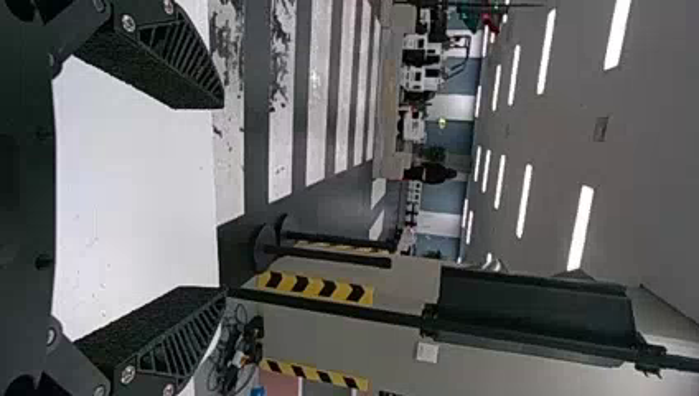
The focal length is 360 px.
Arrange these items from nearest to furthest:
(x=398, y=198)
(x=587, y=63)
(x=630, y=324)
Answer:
(x=630, y=324) < (x=587, y=63) < (x=398, y=198)

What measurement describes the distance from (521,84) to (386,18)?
10.249ft

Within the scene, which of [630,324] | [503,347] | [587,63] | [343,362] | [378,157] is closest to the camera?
[630,324]

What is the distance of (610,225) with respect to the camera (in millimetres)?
3143

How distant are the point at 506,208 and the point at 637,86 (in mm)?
4549

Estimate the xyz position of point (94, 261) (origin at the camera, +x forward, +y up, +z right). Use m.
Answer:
(0.376, -0.069, -0.276)

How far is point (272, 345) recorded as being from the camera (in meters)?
2.458

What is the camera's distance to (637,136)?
2.875 metres

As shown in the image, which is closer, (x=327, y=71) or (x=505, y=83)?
(x=327, y=71)

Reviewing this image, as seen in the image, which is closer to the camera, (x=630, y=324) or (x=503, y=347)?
(x=630, y=324)

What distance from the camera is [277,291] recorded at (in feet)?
7.836

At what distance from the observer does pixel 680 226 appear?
228.8 cm

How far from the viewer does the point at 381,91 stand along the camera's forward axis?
21.535ft

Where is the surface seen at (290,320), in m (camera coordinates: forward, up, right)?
(2.412, -0.840, -0.433)

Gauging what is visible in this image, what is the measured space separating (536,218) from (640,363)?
4.367 metres

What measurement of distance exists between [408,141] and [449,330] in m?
8.149

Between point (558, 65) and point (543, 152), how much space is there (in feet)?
4.067

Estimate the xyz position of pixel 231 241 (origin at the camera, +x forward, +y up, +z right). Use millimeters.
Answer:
(2068, -262, -714)

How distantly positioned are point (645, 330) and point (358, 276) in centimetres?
168.1

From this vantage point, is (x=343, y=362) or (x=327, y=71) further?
(x=327, y=71)

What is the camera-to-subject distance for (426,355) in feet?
7.279

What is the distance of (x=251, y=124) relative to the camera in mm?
2156

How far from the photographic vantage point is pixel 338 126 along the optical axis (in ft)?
13.259
